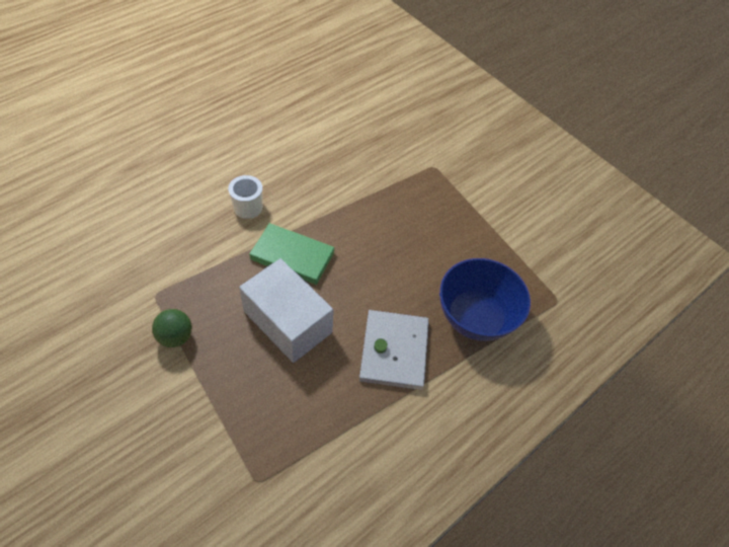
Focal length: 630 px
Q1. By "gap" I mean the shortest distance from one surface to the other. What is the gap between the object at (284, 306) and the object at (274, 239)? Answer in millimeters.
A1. 13 millimetres

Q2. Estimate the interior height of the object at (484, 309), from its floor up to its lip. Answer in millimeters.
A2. 38 millimetres

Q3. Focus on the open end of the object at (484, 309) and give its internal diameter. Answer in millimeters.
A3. 89 millimetres

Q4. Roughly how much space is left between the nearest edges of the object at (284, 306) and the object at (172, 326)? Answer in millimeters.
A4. 54 millimetres

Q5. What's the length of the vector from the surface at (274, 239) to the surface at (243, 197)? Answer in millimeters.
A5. 78 millimetres

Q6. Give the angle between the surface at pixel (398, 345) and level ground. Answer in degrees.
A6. 0°

